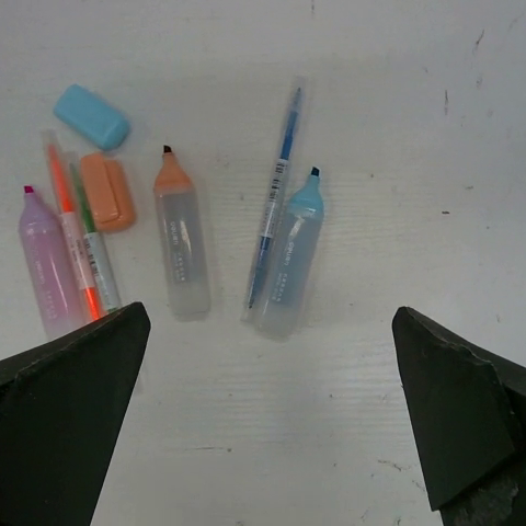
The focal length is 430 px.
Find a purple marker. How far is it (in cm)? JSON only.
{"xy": [42, 238], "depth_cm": 25.9}
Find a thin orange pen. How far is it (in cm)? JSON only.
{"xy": [66, 205], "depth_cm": 26.5}
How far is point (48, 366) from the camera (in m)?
0.09
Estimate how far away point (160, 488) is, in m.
0.27
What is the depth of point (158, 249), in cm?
27.0
